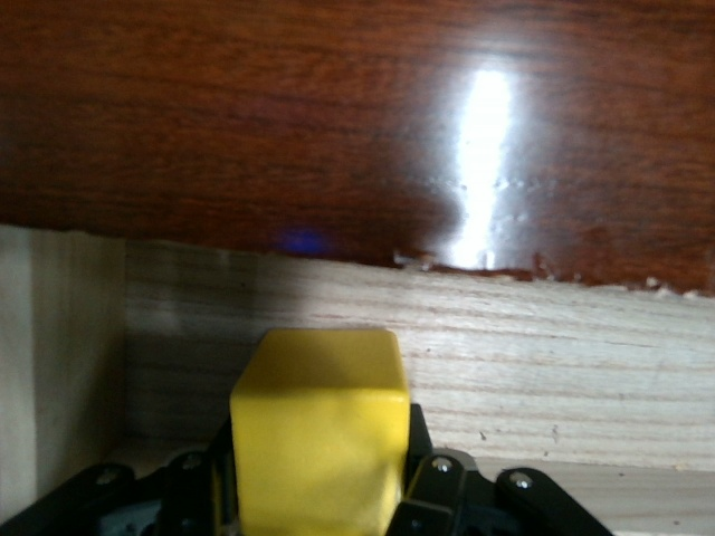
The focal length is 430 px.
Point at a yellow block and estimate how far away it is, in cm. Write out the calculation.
Pixel: (321, 396)
Edges: (232, 432), (408, 432)
Size in pixels = 408 - 232 = 176 px
Real size ≈ 4.8 cm
Depth = focal length × real size / size in pixels = 430 × 4.8 / 176 = 11.7 cm
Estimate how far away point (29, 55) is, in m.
0.068
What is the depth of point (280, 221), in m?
0.074
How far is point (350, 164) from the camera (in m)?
0.073
